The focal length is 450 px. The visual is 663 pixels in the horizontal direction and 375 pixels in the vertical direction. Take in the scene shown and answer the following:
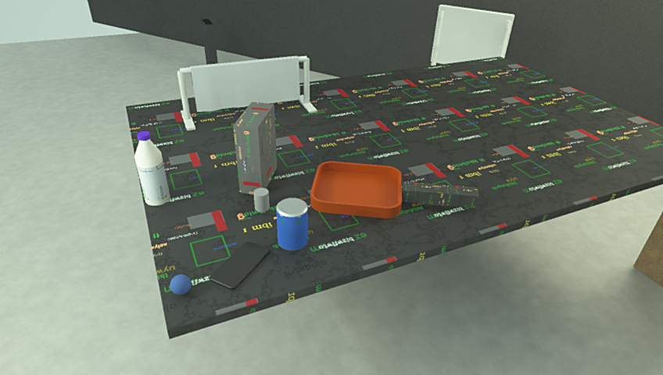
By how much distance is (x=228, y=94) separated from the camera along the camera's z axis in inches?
65.56

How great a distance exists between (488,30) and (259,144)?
6.207 ft

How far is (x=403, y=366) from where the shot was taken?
1.602m

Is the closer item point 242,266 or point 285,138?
point 242,266

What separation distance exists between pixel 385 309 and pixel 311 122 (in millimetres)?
799

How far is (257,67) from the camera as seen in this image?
1656 millimetres

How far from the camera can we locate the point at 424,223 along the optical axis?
120.4 centimetres

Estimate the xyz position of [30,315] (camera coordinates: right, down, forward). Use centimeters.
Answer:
(-115.8, 49.1, 174.1)

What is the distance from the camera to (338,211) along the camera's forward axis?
1.225 meters

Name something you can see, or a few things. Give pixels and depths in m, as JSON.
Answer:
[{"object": "can", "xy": [292, 223], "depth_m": 1.050}, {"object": "bottle", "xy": [151, 171], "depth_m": 1.180}, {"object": "box", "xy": [256, 147], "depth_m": 1.206}, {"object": "cylinder", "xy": [261, 200], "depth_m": 1.204}]

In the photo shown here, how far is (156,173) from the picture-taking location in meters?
1.190

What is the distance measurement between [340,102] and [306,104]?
0.146 meters

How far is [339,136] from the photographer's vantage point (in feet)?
5.285

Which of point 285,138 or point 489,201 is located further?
point 285,138

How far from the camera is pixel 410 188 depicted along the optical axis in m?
1.267

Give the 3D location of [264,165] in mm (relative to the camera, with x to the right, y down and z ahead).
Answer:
(-188, -63, 1278)

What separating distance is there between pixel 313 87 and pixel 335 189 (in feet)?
2.641

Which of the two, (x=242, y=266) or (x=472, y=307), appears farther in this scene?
(x=472, y=307)
